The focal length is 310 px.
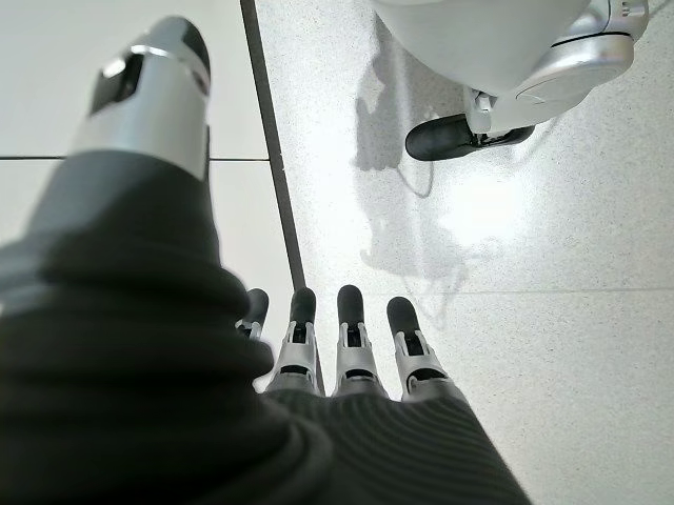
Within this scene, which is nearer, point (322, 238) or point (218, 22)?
point (218, 22)

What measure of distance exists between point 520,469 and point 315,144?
75.8cm

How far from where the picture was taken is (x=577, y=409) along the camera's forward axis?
550 mm

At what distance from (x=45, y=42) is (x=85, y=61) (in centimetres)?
3.3

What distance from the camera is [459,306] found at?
0.58 metres

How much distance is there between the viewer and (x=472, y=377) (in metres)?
0.59

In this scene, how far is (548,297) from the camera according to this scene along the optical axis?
52.5 cm

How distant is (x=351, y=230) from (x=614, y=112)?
0.43 meters

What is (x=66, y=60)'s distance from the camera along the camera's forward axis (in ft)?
0.87

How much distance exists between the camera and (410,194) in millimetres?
580

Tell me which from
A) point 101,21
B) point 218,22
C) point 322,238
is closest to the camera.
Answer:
point 101,21

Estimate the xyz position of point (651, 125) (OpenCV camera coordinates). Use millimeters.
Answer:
(480, -182, 420)

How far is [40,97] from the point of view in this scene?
0.812ft

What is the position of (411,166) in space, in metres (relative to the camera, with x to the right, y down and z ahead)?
(0.185, -0.162, 0.568)

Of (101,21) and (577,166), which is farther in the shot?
(577,166)

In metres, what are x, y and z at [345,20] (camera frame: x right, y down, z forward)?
(0.062, -0.405, 0.534)

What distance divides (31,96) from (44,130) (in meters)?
0.03

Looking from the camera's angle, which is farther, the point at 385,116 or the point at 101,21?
the point at 385,116

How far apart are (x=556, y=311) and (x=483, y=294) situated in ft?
0.37

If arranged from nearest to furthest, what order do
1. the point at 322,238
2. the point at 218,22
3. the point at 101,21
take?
1. the point at 101,21
2. the point at 218,22
3. the point at 322,238

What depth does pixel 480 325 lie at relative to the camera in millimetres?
569

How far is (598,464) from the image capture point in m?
0.56

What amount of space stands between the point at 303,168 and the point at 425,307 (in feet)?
1.19
